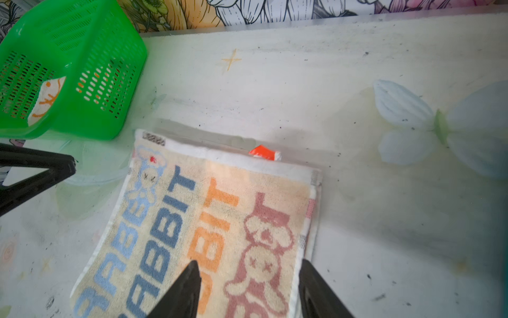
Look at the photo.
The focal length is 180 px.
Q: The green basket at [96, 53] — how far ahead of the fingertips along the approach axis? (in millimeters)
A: 233 mm more.
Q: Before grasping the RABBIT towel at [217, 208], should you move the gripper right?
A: no
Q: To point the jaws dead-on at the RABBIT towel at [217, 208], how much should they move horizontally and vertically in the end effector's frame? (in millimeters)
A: The gripper should go 34 mm left and 45 mm down.
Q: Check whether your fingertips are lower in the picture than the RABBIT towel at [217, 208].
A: Yes.
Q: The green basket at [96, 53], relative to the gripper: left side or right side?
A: From what I can see, left.
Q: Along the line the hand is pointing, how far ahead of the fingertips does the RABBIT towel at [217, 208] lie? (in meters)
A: Something like 0.105 m.
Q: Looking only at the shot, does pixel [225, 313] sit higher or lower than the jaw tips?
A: Pixel [225, 313] is lower in the shot.
